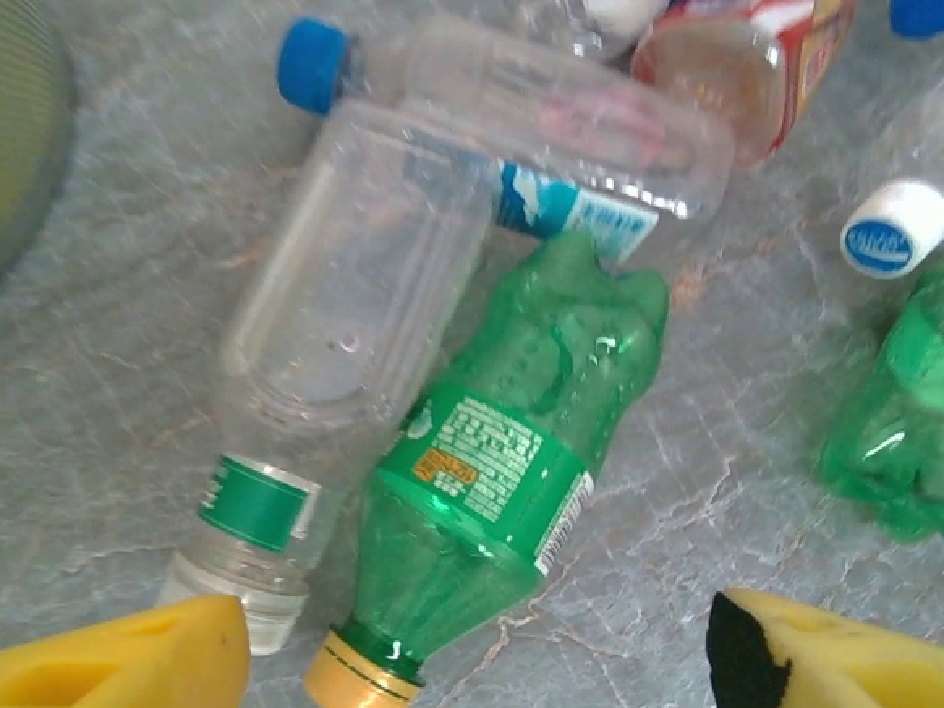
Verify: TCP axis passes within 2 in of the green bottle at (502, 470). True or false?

true

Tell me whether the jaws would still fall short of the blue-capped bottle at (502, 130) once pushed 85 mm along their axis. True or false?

true

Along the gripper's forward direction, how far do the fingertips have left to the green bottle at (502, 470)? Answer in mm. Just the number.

75

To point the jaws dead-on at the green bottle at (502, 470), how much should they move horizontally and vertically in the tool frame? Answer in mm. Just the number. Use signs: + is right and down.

8, 21

